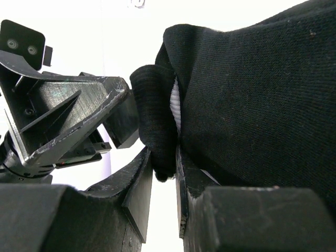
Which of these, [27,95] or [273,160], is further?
[27,95]

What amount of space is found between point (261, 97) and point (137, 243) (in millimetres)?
74

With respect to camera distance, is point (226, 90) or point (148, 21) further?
point (148, 21)

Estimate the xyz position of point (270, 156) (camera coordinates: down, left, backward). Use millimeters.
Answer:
(13, -41, -87)

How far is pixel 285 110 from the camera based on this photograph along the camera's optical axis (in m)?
0.080

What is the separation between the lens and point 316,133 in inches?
2.74

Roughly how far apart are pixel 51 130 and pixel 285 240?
6.19 inches

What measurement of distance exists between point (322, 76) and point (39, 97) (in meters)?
0.171

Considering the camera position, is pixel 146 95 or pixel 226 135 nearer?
pixel 226 135

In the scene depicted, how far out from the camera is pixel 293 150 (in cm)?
7.8

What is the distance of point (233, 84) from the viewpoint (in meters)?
0.102

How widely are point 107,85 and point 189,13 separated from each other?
0.238ft

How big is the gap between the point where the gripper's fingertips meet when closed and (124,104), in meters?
0.070

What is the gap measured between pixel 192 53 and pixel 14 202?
12.3cm

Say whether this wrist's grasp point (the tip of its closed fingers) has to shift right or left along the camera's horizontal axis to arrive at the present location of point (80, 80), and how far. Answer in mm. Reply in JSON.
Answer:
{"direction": "left", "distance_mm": 55}

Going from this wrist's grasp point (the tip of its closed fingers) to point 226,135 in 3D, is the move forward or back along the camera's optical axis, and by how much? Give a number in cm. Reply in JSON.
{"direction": "back", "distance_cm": 4.0}

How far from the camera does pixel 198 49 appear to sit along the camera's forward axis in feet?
0.423

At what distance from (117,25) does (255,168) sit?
0.359m

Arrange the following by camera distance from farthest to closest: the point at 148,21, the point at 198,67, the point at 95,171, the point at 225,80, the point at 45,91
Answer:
the point at 95,171 > the point at 148,21 > the point at 45,91 > the point at 198,67 > the point at 225,80

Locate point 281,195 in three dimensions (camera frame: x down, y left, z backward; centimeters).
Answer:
(1.2, -1.8, -3.3)

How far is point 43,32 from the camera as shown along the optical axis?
533 millimetres

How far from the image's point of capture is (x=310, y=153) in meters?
0.072

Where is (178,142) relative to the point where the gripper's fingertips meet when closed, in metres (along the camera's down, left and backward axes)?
(-0.005, -0.010, 0.000)

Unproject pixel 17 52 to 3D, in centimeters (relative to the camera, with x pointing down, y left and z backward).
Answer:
(-7.3, 15.5, -20.5)

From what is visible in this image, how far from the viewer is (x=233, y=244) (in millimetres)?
28

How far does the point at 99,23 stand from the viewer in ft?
1.910

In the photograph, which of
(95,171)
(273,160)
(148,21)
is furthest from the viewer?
(95,171)
